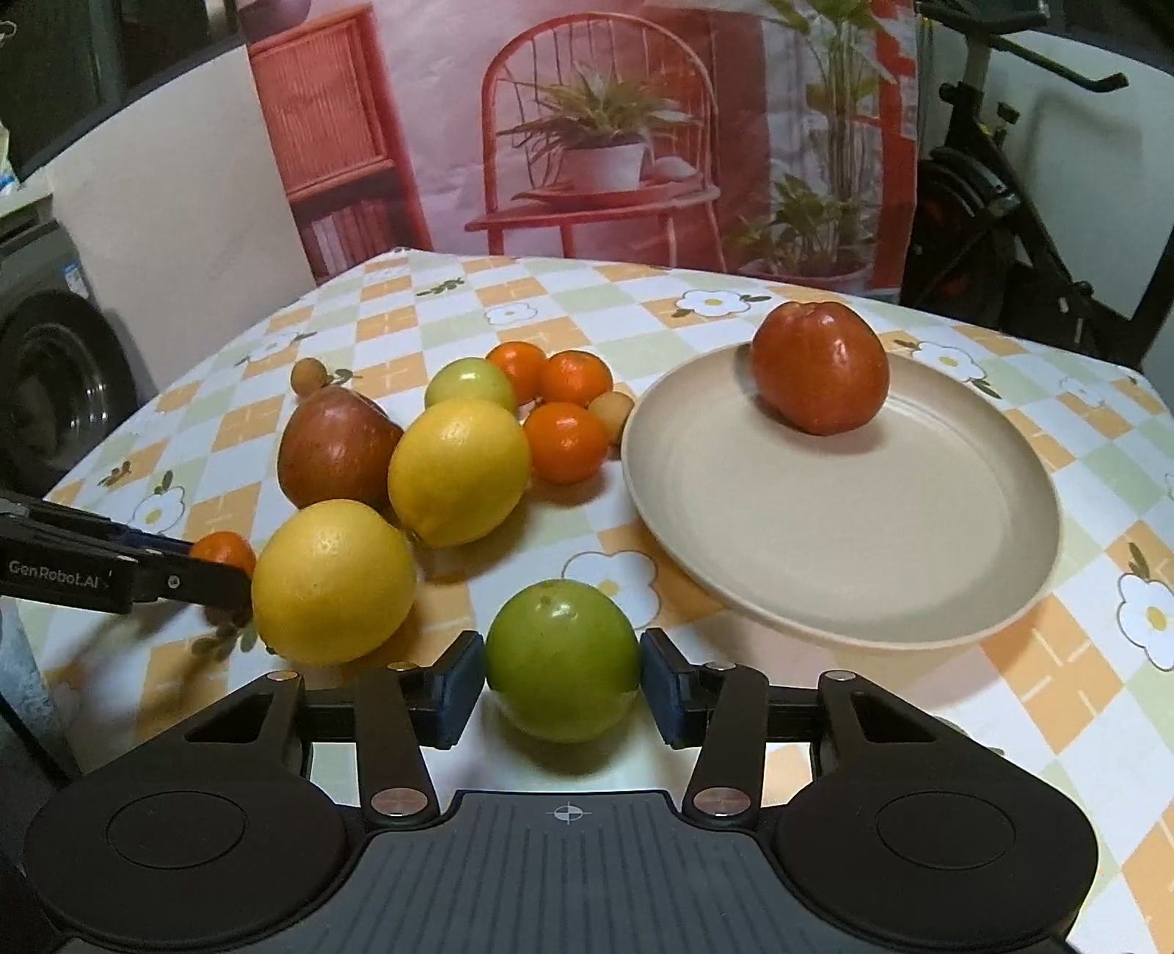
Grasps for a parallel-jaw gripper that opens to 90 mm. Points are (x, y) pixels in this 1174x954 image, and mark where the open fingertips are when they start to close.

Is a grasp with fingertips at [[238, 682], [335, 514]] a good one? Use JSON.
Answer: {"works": false, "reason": "slips"}

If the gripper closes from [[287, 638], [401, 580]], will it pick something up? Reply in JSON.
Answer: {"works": false, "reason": "too_narrow"}

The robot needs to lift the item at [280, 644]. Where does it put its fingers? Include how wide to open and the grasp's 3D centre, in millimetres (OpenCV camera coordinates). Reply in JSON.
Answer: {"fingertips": [[253, 630], [434, 558]], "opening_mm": 77, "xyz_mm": [-83, 30, 188]}

